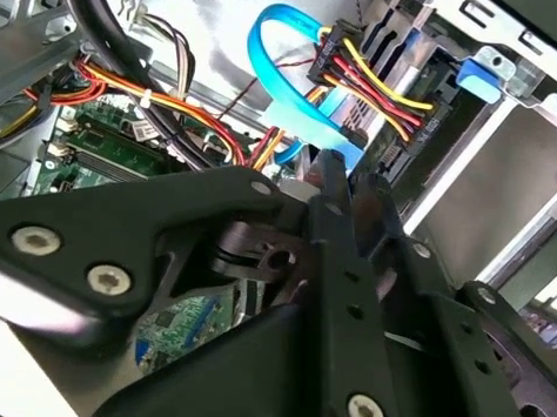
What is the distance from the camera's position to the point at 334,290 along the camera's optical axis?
0.09 m

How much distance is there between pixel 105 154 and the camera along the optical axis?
1.018ft

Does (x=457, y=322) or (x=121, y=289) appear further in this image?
(x=457, y=322)

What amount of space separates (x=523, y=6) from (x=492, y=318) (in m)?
0.10

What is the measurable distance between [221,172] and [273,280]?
0.03 metres

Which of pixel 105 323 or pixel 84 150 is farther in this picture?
pixel 84 150

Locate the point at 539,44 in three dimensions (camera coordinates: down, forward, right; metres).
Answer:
(-0.056, 0.150, 0.088)

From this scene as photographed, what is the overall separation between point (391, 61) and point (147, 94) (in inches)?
4.65

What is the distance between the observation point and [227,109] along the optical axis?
1.100 ft

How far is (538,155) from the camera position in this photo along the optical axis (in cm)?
22.8

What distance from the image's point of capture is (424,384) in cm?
8.2

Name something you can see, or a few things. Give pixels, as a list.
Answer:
- blue cable [256,48]

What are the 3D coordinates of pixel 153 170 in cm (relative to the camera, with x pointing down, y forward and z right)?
(-2.5, 31.9, -8.3)

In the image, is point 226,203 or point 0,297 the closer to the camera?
point 0,297

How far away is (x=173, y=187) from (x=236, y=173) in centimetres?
2.1

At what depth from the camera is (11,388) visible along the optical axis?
73mm

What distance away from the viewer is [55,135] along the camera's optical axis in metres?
0.33

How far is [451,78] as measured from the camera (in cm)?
17.3
